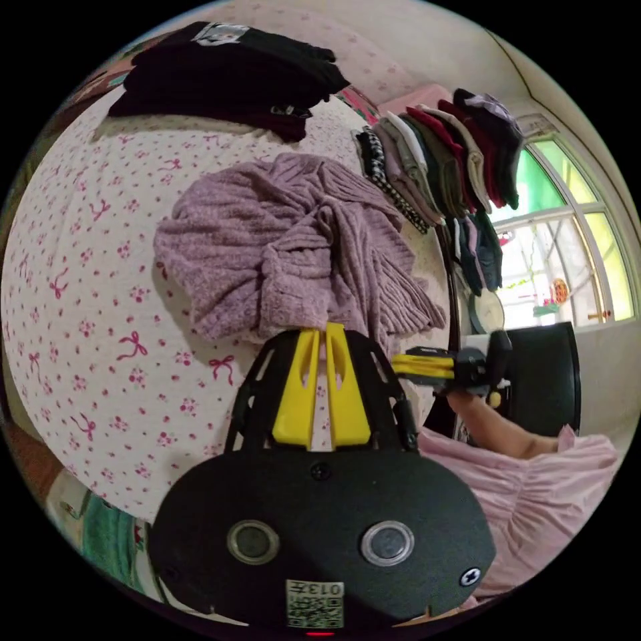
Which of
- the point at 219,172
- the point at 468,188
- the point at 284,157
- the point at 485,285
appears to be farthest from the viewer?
the point at 485,285

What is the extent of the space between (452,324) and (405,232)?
0.47 metres

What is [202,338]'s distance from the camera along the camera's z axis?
0.531ft

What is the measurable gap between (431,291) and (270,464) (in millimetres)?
663

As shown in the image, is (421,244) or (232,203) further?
(421,244)

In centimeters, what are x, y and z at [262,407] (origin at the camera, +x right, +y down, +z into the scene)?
(-2.4, 3.3, 7.0)

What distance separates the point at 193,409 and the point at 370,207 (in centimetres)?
44.1

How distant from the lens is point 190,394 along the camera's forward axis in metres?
0.15

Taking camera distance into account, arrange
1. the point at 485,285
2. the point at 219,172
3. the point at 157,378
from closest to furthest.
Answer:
the point at 157,378, the point at 219,172, the point at 485,285

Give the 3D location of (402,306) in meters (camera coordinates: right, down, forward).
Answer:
(0.146, -0.035, 0.329)

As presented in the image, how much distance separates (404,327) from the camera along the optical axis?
1.090 ft

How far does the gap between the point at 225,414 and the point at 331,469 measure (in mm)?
162

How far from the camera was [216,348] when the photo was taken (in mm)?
169

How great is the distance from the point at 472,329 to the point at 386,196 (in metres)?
0.93

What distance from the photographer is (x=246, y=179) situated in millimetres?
176

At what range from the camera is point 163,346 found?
137 mm

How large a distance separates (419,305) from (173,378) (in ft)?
1.37

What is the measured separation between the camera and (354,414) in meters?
0.07

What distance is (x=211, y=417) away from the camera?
15.6cm

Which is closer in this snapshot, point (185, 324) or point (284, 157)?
point (185, 324)

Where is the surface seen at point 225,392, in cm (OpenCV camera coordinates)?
(-9.8, 6.7, 16.7)

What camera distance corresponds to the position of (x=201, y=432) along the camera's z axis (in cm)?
14.7

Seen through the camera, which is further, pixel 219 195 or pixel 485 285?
pixel 485 285
